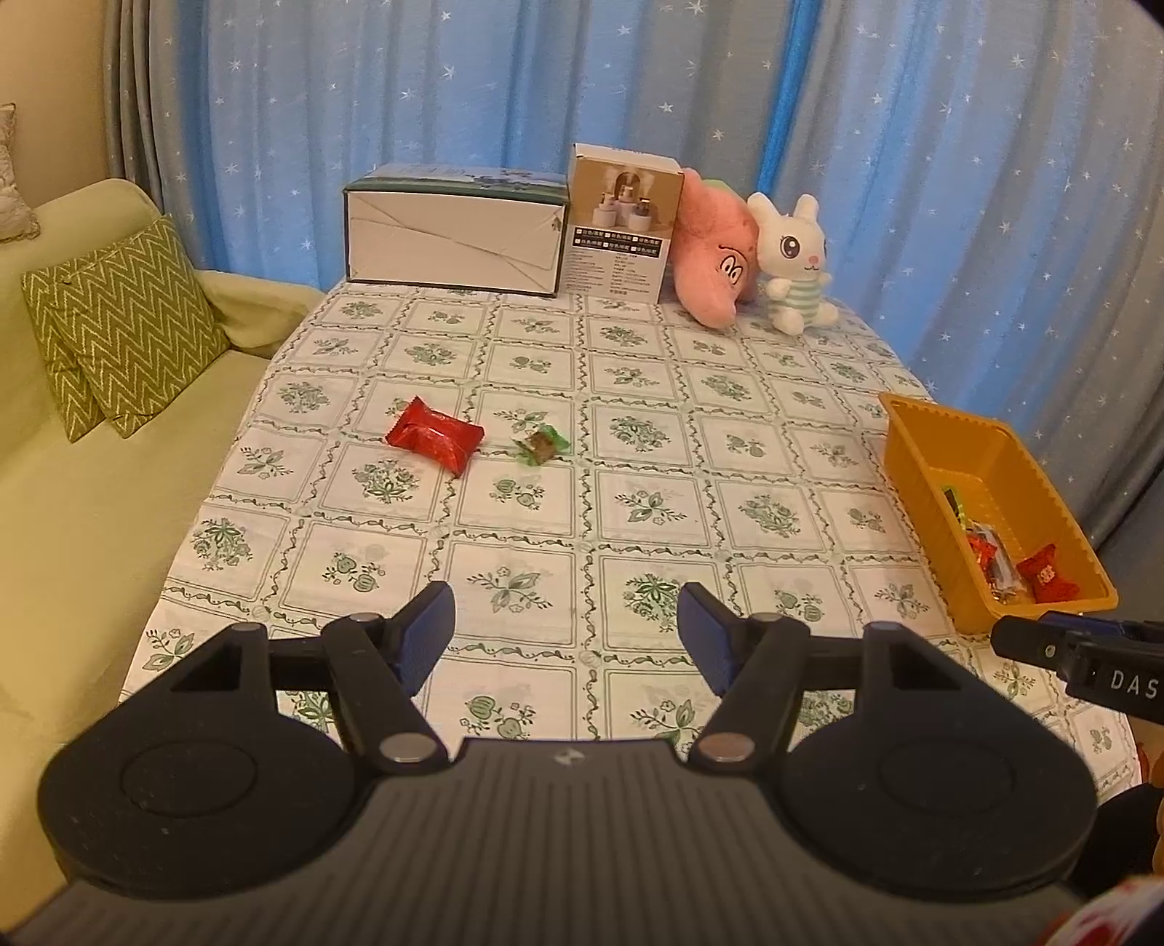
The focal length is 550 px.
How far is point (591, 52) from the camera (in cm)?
72.2
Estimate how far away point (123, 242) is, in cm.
81.5
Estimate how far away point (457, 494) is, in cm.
39.7
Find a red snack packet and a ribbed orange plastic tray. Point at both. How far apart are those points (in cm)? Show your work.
Red snack packet: pixel (426, 431), depth ≈ 40.7 cm
Ribbed orange plastic tray: pixel (935, 448), depth ≈ 49.7 cm
Difference in the image plane ≈ 51.0 cm
Depth difference = 49.7 - 40.7 = 9.0 cm
Distance = √(difference in the image plane² + depth difference²) = √(51.0² + 9.0²) = 51.8 cm
